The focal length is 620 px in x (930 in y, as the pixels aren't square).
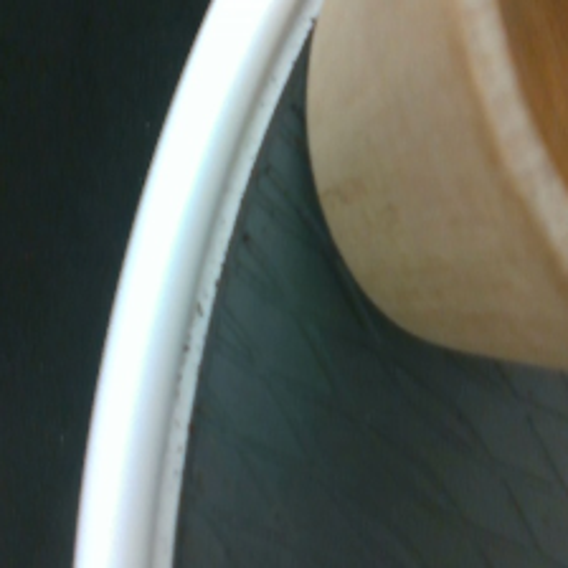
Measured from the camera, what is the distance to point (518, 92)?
0.054 meters

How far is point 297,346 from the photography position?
0.400 ft

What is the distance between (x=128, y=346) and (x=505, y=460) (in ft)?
0.252

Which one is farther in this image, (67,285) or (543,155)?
(67,285)

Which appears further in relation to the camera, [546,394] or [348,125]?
[546,394]

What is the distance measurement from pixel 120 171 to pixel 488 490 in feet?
0.700

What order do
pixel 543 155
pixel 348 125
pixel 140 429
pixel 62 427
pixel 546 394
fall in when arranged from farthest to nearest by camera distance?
pixel 62 427 → pixel 546 394 → pixel 140 429 → pixel 348 125 → pixel 543 155

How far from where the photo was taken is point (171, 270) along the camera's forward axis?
4.42 inches

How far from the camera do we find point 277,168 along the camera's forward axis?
4.82 inches

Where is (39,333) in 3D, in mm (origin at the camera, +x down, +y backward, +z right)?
(15, -283, -114)

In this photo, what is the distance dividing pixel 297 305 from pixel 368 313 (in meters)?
0.015

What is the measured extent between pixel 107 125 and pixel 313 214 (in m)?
0.196

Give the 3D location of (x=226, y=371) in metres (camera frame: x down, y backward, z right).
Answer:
(0.011, -0.119, -0.013)

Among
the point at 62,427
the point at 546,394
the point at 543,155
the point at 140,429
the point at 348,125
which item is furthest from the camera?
the point at 62,427

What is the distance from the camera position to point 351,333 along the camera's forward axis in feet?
0.407

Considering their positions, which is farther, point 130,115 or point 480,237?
point 130,115

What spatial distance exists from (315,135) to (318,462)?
1.70 inches

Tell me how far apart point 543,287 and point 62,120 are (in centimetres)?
27.1

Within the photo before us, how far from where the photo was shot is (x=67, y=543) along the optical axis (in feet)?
0.918

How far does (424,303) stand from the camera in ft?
0.287

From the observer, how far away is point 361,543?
12.3 cm

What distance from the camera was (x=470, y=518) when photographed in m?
0.127

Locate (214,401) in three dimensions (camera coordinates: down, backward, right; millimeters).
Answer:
(15, -118, -15)
